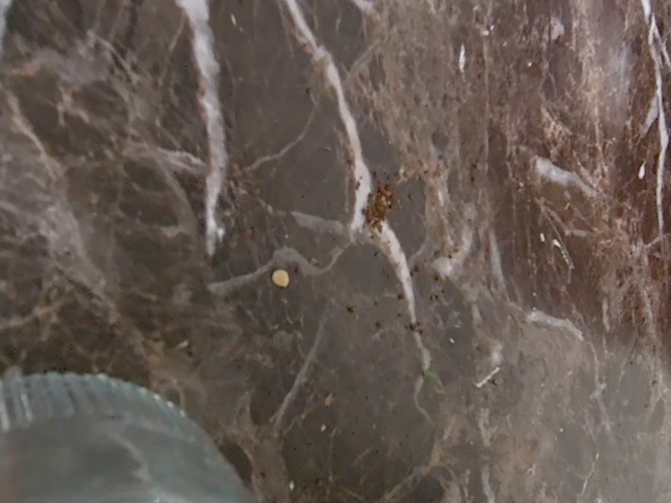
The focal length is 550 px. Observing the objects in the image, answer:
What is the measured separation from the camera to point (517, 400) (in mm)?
209

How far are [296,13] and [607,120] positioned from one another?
14.7cm

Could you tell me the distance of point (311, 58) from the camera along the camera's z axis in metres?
0.140

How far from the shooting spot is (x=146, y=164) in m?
0.119

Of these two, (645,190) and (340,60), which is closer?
(340,60)

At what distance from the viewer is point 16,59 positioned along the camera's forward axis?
0.103m

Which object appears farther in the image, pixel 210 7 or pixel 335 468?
pixel 335 468

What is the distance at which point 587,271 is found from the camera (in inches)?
8.89

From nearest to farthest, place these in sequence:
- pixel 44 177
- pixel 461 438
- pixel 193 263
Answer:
pixel 44 177 < pixel 193 263 < pixel 461 438

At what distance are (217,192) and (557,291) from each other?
146 mm

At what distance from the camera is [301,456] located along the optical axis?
0.153m

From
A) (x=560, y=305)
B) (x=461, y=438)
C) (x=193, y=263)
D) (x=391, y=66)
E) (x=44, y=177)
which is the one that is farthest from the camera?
(x=560, y=305)

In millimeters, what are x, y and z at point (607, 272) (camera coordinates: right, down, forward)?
(117, 8, 235)

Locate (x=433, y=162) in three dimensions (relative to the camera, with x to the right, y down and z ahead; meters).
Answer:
(0.031, -0.026, 0.169)

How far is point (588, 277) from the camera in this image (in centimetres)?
22.7

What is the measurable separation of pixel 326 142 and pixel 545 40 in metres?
0.100

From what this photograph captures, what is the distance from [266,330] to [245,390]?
0.015 meters

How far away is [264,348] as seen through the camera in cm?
14.2

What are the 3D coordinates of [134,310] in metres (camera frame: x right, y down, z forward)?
(-0.045, 0.012, 0.121)

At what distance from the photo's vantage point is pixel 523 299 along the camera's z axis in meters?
0.204

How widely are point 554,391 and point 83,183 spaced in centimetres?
19.1

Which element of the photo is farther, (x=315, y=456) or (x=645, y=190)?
(x=645, y=190)
